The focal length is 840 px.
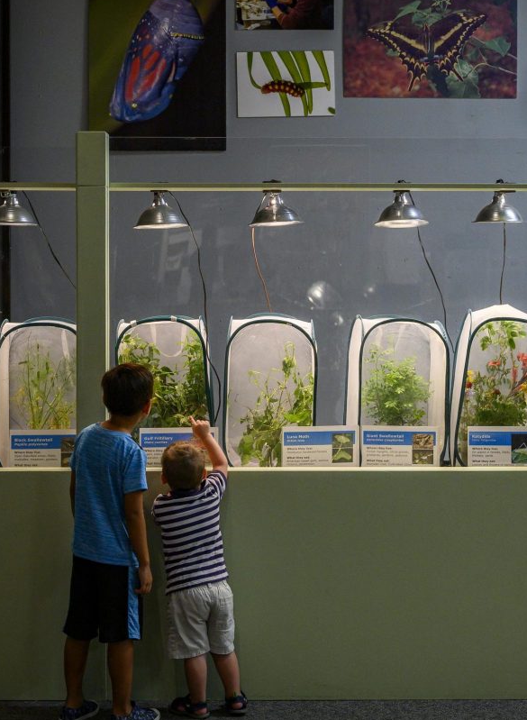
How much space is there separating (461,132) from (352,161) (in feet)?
7.97

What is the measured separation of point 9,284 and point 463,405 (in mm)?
1632

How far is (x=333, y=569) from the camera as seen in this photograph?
2.84 metres

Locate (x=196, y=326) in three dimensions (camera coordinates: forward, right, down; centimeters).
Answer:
(294, -23, -12)

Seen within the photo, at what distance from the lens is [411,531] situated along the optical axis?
283 cm

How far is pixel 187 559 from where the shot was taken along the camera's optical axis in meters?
2.72

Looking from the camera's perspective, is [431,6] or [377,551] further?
[431,6]

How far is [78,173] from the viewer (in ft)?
9.44

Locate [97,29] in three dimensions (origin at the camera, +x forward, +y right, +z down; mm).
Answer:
(5093, -1005, -2005)

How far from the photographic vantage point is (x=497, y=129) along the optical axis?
5114mm

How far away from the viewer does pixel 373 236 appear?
116 inches

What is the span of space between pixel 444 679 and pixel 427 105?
138 inches

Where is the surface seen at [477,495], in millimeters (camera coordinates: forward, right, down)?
(2815, 715, 452)

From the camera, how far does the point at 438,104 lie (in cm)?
511

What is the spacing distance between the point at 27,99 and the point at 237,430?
315cm

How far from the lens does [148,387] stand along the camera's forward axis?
2.69 m

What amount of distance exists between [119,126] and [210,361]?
2668 mm

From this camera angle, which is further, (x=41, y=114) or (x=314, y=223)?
(x=41, y=114)

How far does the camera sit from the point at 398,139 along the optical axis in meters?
2.95

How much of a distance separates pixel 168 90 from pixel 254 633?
3.43 meters

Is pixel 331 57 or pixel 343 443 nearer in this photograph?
pixel 343 443
